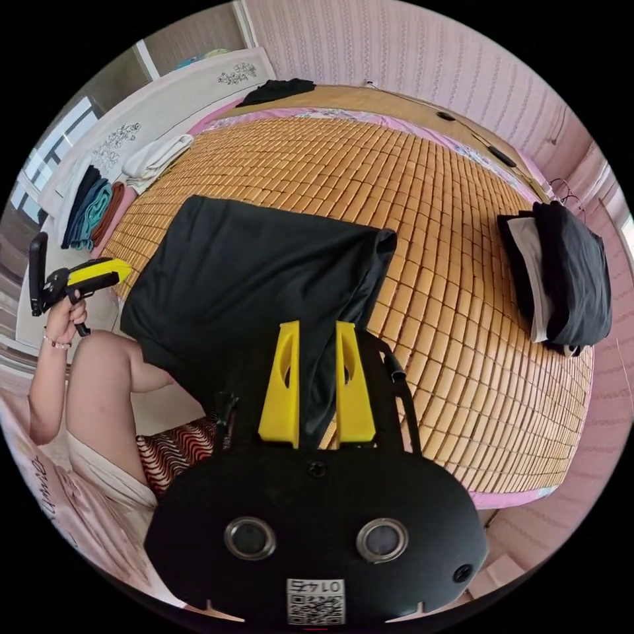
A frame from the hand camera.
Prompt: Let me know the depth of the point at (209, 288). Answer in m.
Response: About 0.245 metres.

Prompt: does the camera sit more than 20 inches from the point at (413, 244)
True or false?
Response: false

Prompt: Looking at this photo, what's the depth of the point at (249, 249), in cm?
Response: Maybe 25.0 centimetres.

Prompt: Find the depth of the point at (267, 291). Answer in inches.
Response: Around 9.1 inches.

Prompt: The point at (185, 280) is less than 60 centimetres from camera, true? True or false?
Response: true

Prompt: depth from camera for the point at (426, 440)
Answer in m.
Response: Roughly 0.182 metres.

